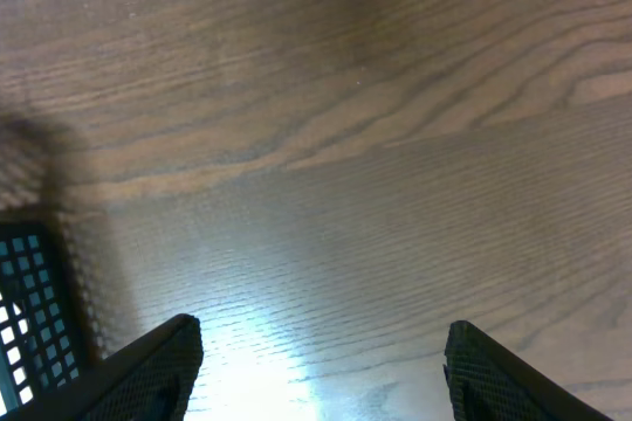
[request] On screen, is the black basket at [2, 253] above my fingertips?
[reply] yep
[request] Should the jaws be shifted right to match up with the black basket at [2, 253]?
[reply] nope
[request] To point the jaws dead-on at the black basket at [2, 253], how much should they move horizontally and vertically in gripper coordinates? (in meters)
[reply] left 0.191 meters / down 0.046 meters
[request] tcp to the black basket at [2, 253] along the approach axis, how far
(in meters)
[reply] approx. 0.120 meters
